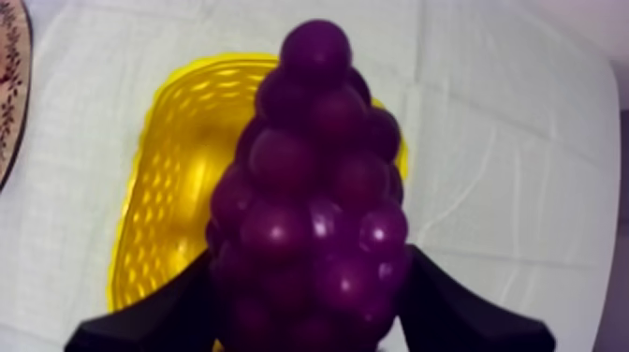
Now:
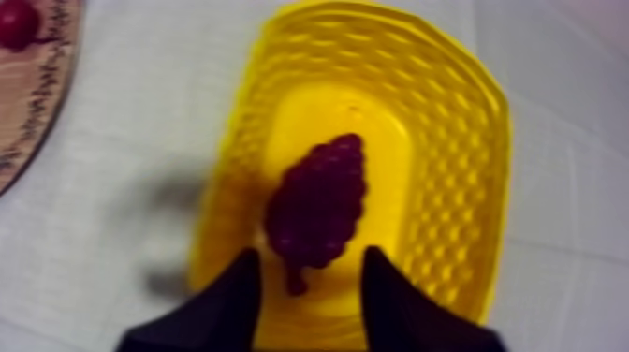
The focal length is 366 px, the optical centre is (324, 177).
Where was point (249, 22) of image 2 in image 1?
[176, 50]
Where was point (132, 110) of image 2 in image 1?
[78, 143]
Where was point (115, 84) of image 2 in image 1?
[63, 118]
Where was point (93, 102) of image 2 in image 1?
[46, 135]
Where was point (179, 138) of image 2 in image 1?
[117, 166]
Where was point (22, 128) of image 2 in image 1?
out of view
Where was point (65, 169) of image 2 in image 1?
[29, 195]
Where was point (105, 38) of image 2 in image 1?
[52, 74]
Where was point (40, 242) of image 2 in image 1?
[15, 256]
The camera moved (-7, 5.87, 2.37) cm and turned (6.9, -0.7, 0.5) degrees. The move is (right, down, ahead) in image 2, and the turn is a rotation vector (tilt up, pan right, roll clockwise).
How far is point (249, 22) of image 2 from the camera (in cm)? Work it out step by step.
Match in image 1: (176, 50)
Lens distortion: too large to triangulate
Depth ≈ 30.1 cm
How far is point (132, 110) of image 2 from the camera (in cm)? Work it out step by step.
Match in image 1: (78, 143)
Lens distortion: too large to triangulate
Depth ≈ 26.3 cm
